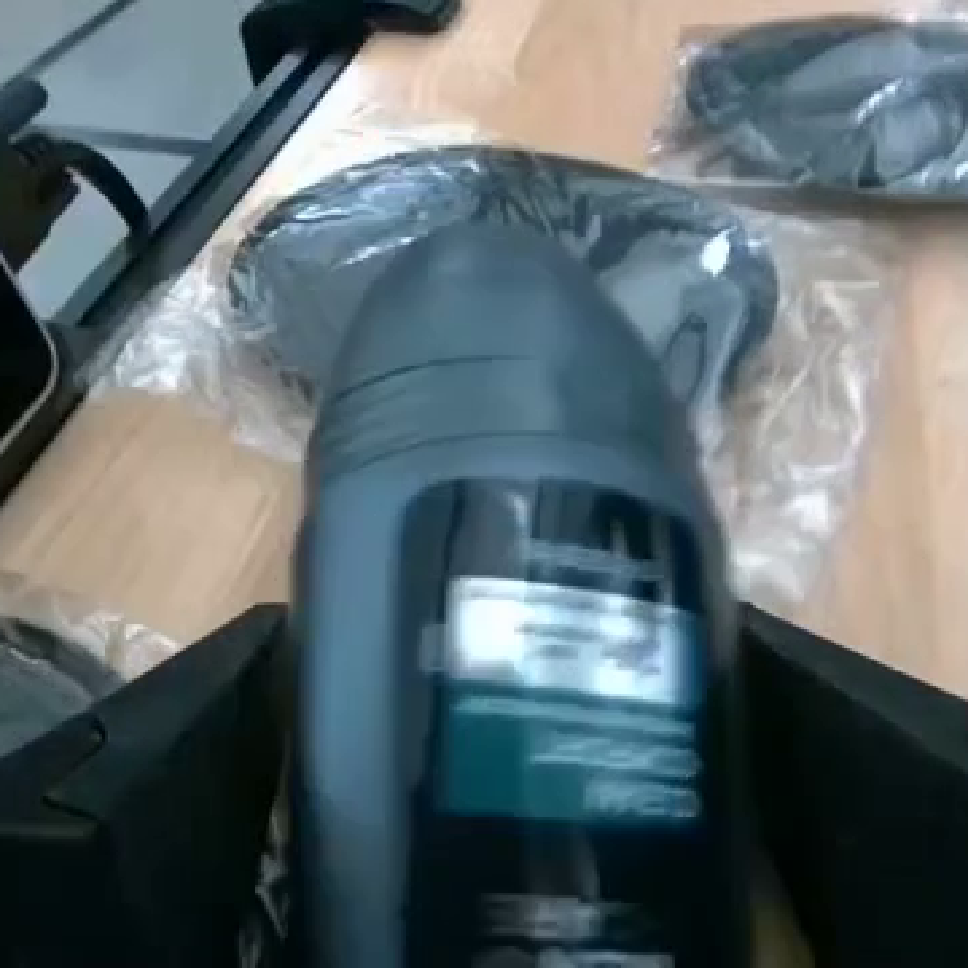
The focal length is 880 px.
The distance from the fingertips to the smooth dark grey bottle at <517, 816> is four centimetres.
